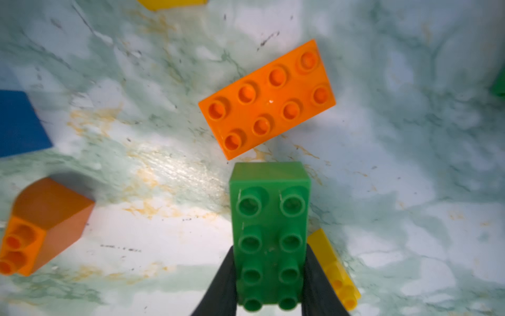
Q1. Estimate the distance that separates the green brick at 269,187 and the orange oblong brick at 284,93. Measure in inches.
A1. 1.8

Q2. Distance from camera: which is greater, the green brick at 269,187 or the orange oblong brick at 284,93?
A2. orange oblong brick

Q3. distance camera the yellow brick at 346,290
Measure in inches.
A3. 4.0

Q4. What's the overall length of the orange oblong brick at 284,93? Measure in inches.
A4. 2.5

